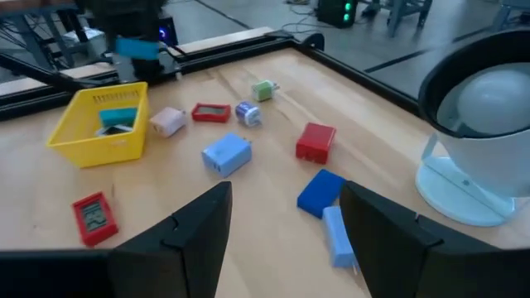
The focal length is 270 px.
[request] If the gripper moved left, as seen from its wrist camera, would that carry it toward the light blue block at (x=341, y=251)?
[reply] no
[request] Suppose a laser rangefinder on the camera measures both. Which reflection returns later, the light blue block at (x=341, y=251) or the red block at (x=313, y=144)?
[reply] the red block
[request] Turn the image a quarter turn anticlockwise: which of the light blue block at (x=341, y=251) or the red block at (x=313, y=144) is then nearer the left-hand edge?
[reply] the red block
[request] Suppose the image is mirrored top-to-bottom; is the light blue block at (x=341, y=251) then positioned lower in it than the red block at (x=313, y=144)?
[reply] no
